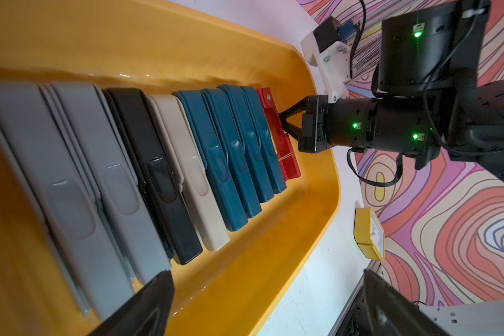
Q1. What tool-frame translation puts the tip on the grey bars at (75, 181)?
A1. 11.6cm to the left, 2.9cm up, 4.2cm forward

